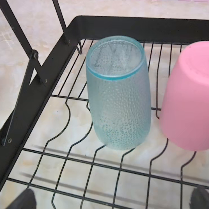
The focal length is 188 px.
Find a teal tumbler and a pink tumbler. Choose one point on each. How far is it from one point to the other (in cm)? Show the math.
Teal tumbler: pixel (117, 94), depth ≈ 17.4 cm
Pink tumbler: pixel (202, 100), depth ≈ 17.2 cm
Offset in the image plane ≈ 7.8 cm
Depth offset = 17.4 − 17.2 = 0.2 cm
Distance = √(offset in the image plane² + depth offset²) = √(7.8² + 0.2²) = 7.8 cm
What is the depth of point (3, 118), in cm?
32.6
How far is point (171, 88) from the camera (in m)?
0.20
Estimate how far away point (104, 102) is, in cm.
18.5
